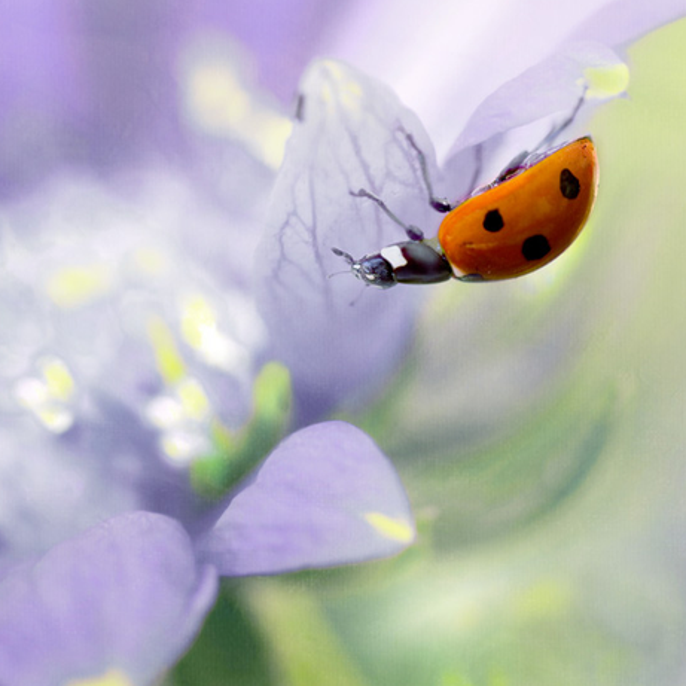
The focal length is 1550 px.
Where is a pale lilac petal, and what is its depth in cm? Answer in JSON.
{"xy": [331, 216], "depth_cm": 4.9}
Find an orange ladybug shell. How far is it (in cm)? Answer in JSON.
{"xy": [523, 216], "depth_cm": 4.9}
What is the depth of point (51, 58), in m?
0.049
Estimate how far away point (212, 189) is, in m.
0.051
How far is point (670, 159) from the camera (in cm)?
5.4
